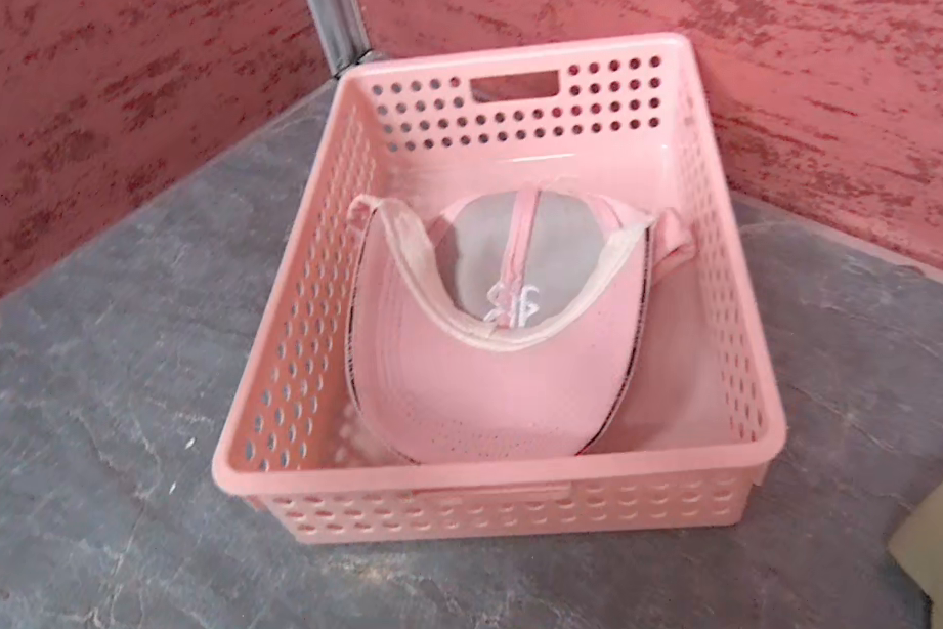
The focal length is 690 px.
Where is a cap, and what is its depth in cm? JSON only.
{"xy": [501, 304], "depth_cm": 44.7}
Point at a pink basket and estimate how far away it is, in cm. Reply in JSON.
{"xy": [590, 116], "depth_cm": 52.9}
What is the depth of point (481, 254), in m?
0.45
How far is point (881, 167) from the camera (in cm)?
45.5
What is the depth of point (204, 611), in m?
0.36
